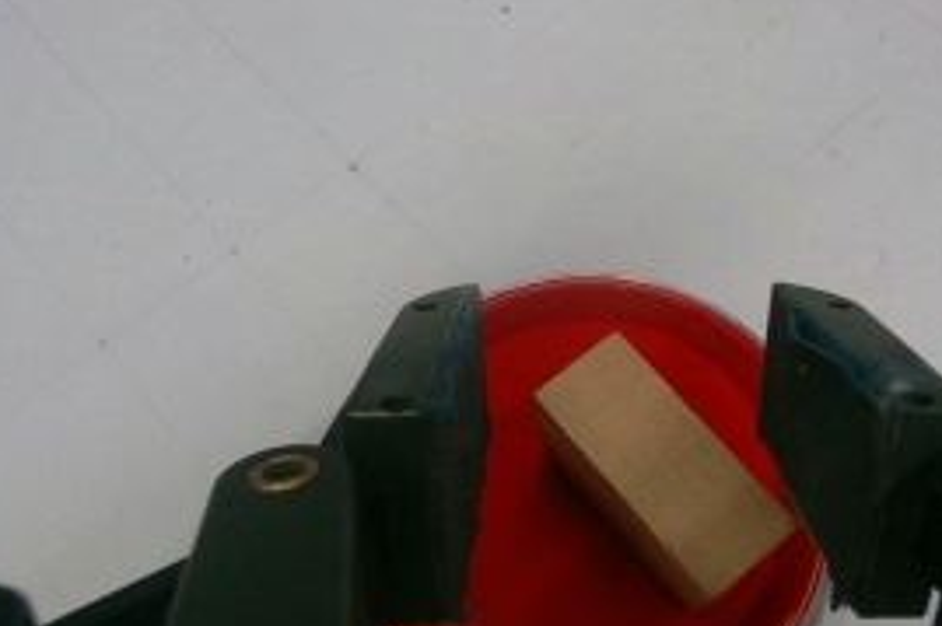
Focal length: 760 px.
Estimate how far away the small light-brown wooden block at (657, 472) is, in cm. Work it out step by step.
Physical span ≈ 3.4 cm
Edges: (565, 371), (744, 568)
Span in the image = √((744 − 565)² + (568 − 371)²) = 266 px
Distance = focal length × physical span / span in the image = 760 × 3.4 / 266 = 9.7 cm
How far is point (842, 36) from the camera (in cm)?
17.2
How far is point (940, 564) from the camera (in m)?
0.074
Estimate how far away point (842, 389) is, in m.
0.081
